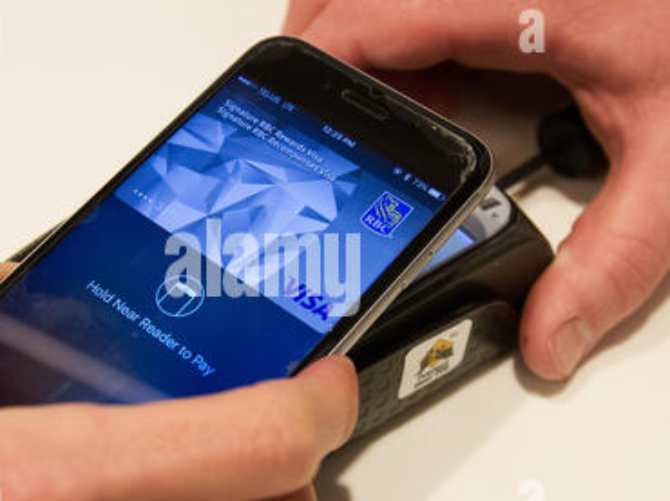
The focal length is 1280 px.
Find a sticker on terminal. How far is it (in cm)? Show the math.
Position in the image: (433, 359)
Opposite edges: (399, 391), (471, 322)
Size in pixels = sqrt((471 - 399)^2 + (391 - 322)^2) = 100 px
Physical size ≈ 2.1 cm
Distance = focal length * physical size / size in pixels = 1280 * 2.1 / 100 = 26.9 cm
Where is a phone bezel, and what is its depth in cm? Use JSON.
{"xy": [355, 80], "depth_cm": 26.7}
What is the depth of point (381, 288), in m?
0.243
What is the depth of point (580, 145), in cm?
30.6
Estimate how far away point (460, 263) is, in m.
0.267
